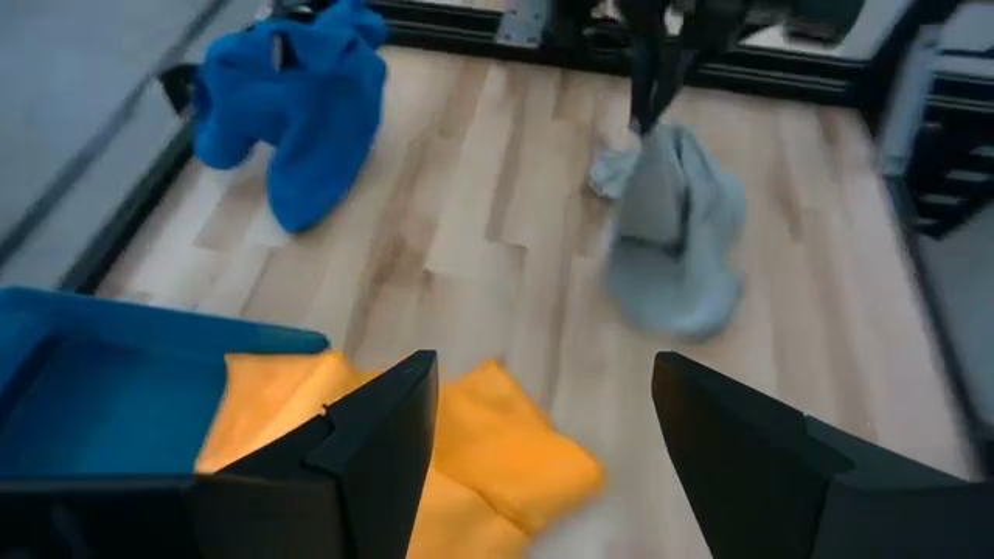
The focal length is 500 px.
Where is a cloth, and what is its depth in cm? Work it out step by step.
Pixel: (298, 101)
Opposite edges: (196, 115), (381, 115)
Size in pixels = 381 − 196 = 185 px
True size ≈ 17.4 cm
Distance = focal length × true size ÷ size in pixels = 500 × 17.4 ÷ 185 = 47.0 cm
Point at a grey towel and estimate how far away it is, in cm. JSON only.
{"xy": [674, 288], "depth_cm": 45.2}
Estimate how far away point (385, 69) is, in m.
0.488
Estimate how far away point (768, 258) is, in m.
0.474
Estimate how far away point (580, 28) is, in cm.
58.5
